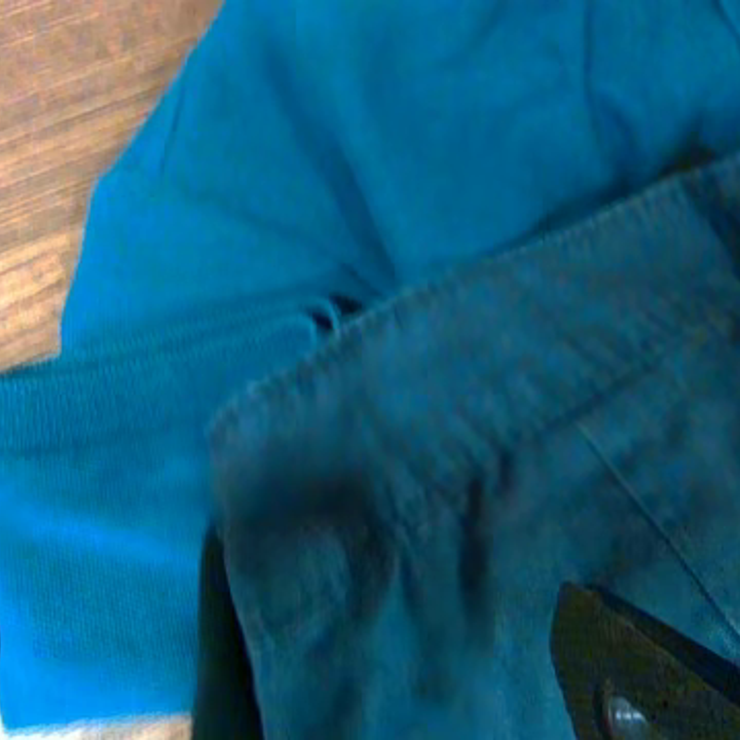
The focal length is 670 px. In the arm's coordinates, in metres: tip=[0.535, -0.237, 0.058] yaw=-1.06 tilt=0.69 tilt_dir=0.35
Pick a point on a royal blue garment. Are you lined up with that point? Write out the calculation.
Royal blue garment: at (375, 134)
Where the gripper would land, going straight down: (268, 595)
Error right in the picture ≈ 0.025 m
Error up in the picture ≈ 0.105 m
Picture right, in the arm's axes = (cos(yaw), sin(yaw)) = (cos(-1.06), sin(-1.06)) = (0.489, -0.872)
Picture up, in the arm's axes = (-sin(yaw), cos(yaw)) = (0.872, 0.489)
Move = error right × picture right + error up × picture up = 0.025 × (0.489, -0.872) + 0.105 × (0.872, 0.489) = (0.104, 0.030) m
Target = tip + move = (0.535, -0.237) + (0.104, 0.030) = (0.639, -0.207) m
Distance to move = √(0.104² + 0.030²) = 0.108 m
Lined up (within 0.02 m)? 0.108 ≥ 0.02, so no
